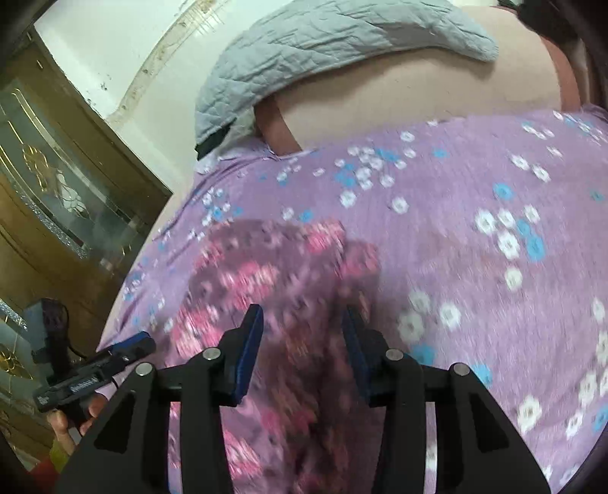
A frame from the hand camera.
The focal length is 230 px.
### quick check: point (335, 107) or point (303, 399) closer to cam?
point (303, 399)

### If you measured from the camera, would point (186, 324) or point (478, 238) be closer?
point (478, 238)

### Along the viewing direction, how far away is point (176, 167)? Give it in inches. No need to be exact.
43

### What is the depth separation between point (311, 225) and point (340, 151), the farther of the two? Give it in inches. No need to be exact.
6

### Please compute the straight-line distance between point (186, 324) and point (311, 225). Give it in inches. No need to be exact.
7

